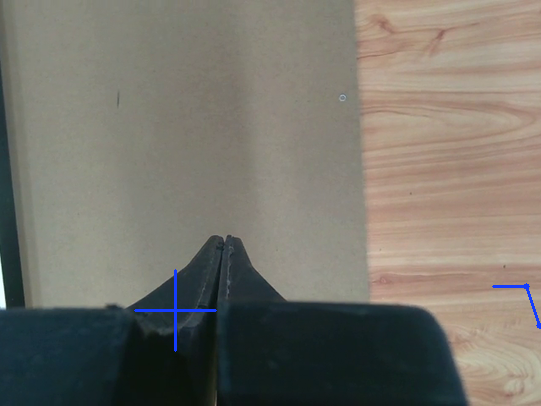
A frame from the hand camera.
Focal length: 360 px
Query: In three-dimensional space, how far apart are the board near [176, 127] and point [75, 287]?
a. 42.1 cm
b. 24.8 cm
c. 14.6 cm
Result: c. 14.6 cm
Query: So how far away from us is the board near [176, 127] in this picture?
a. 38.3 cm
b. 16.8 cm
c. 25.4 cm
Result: c. 25.4 cm
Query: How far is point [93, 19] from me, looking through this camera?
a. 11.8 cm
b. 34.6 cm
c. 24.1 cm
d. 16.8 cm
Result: c. 24.1 cm
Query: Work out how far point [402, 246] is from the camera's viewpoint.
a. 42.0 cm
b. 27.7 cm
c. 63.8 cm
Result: b. 27.7 cm
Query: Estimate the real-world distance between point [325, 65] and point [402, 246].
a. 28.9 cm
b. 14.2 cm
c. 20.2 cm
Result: b. 14.2 cm
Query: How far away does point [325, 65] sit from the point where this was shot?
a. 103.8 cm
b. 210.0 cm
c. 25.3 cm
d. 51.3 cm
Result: c. 25.3 cm
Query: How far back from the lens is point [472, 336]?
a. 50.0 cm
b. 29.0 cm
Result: b. 29.0 cm
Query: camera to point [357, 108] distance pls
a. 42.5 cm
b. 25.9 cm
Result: b. 25.9 cm
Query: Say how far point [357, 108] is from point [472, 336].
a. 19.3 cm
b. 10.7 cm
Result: a. 19.3 cm
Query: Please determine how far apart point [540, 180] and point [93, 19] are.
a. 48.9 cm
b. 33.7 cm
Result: b. 33.7 cm
